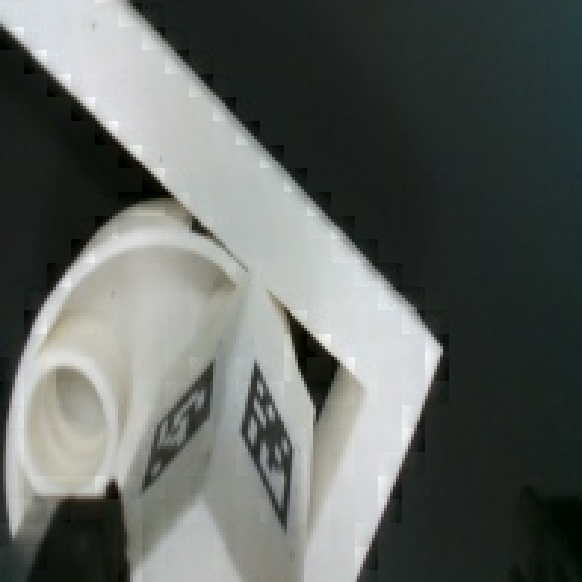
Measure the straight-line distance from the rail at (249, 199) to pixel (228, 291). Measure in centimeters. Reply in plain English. It's about 2.0 cm.
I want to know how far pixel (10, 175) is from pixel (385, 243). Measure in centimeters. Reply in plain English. About 14.0 cm, straight-line.
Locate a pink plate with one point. This photo doesn't show any pink plate.
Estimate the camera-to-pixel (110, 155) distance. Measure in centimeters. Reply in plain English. 17.0 cm from the camera.
